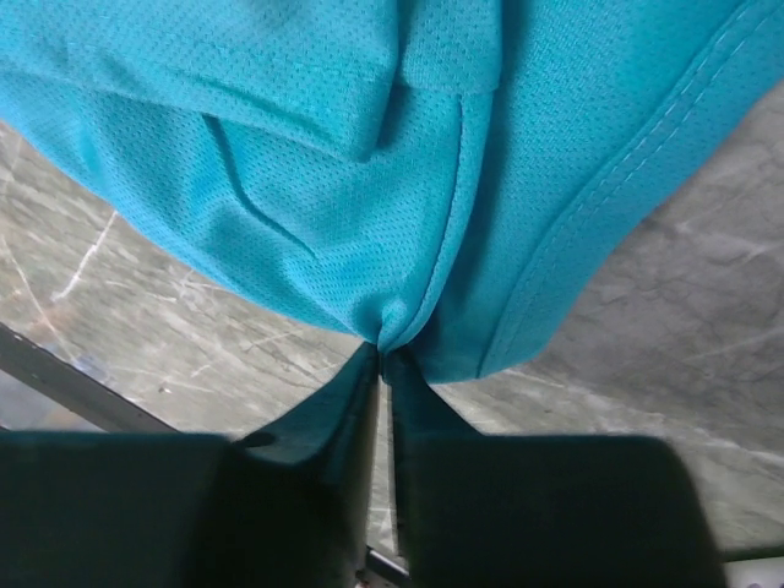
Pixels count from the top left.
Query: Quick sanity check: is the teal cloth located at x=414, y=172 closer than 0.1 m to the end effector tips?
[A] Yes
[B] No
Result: [A] Yes
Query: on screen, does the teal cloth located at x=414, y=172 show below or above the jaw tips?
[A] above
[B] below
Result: [A] above
